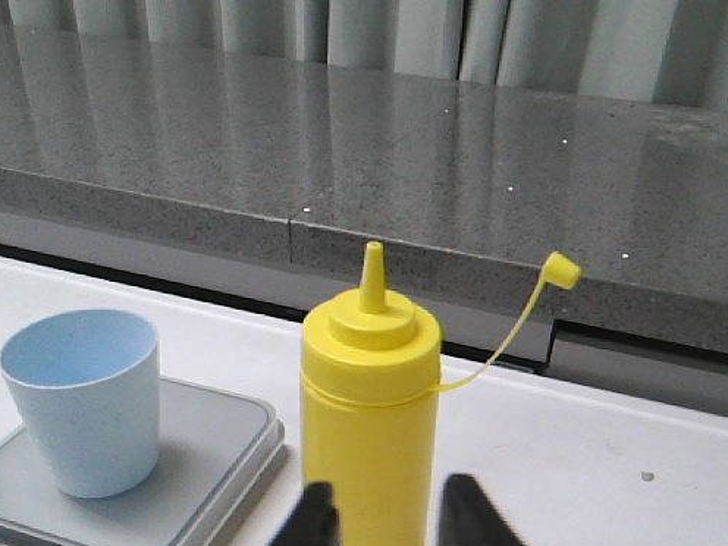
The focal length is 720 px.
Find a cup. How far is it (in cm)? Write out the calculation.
Position in the image: (79, 370)
Opposite edges: (78, 310), (82, 496)
Size in the image = √((82 − 78)² + (496 − 310)²) = 186 px
True size ≈ 10.0 cm
Depth = focal length × true size / size in the image = 720 × 10.0 / 186 = 38.7 cm
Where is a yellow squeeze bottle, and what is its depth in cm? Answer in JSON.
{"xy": [370, 355], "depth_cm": 29.2}
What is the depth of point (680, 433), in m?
0.52
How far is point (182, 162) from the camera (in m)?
0.70
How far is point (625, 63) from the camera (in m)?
1.04
